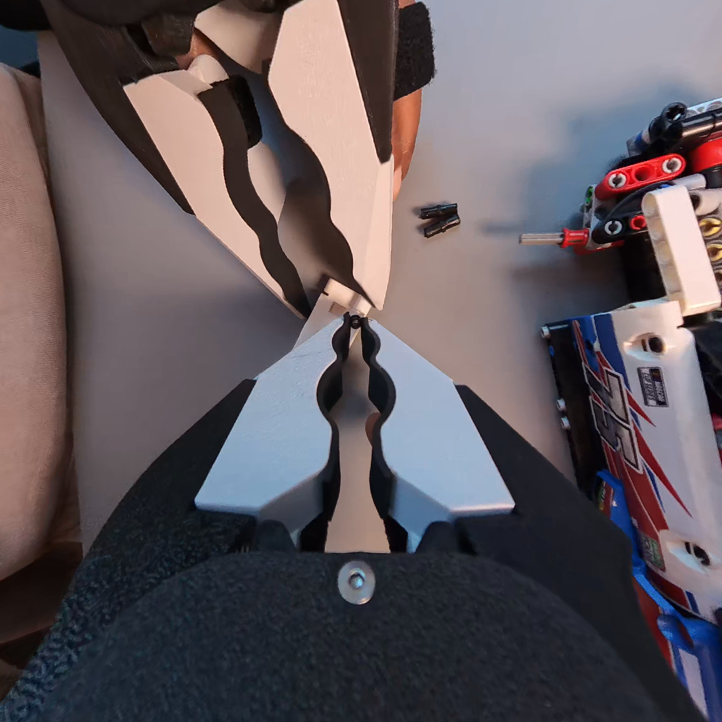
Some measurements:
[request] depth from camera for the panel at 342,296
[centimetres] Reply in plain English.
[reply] Looks like 16.0cm.
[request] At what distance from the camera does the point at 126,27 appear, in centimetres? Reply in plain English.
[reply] 8.8cm, roughly.
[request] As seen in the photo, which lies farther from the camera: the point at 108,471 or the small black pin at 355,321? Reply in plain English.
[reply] The point at 108,471, it's more distant.
